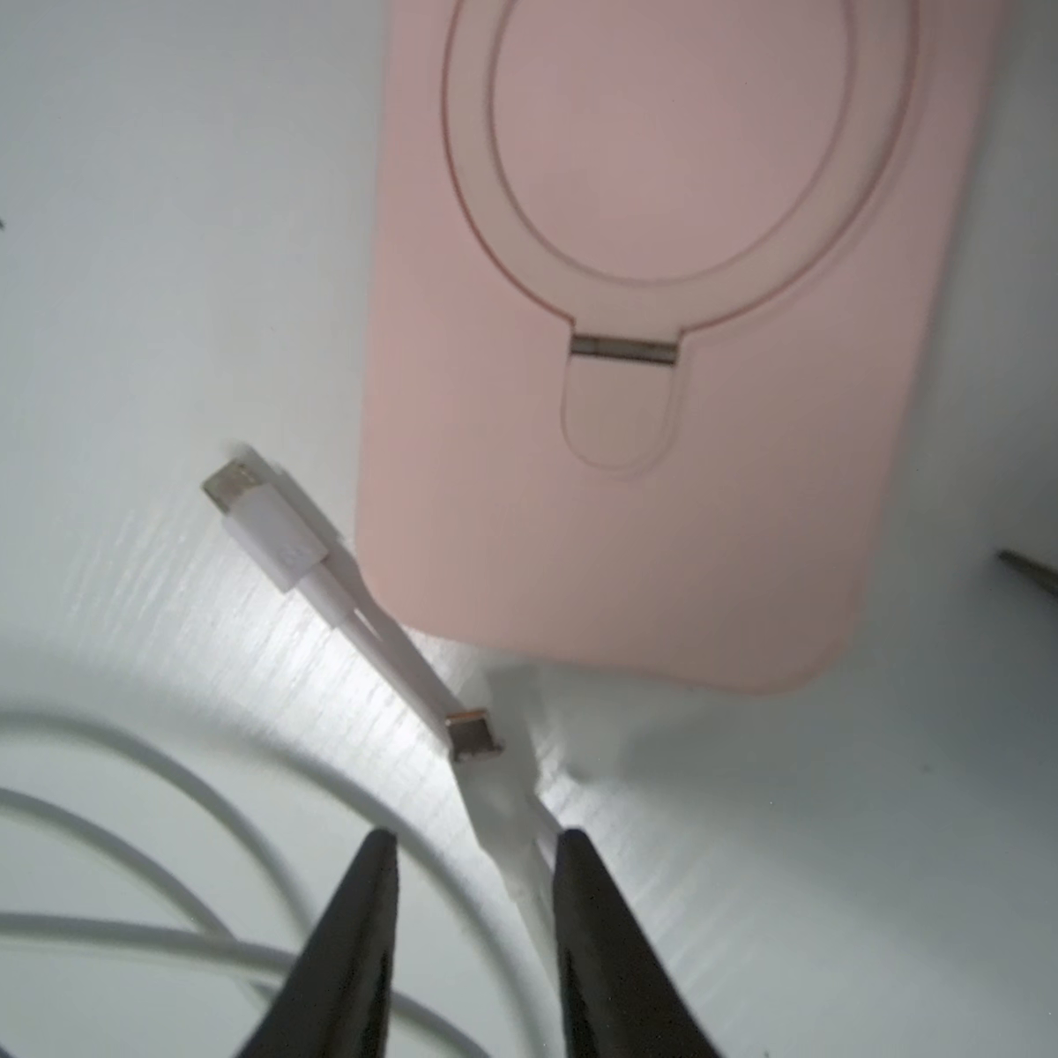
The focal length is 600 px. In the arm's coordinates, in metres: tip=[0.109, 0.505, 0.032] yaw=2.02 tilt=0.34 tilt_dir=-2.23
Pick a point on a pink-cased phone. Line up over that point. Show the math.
Pink-cased phone: at (672, 192)
Where the gripper would land: (490, 796)
Error right in the picture ≈ 0.025 m
Error up in the picture ≈ 0.093 m
Picture right, in the arm's axes = (cos(yaw), sin(yaw)) = (cos(2.02), sin(2.02)) = (-0.434, 0.901)
Picture up, in the arm's axes = (-sin(yaw), cos(yaw)) = (-0.901, -0.434)
Move = error right × picture right + error up × picture up = 0.025 × (-0.434, 0.901) + 0.093 × (-0.901, -0.434) = (-0.095, -0.018) m
Target = tip + move = (0.109, 0.505) + (-0.095, -0.018) = (0.014, 0.487) m
Distance to move = √((-0.095)² + (-0.018)²) = 0.097 m
Already lined up (within 0.02 m)? 0.097 ≥ 0.02, so no
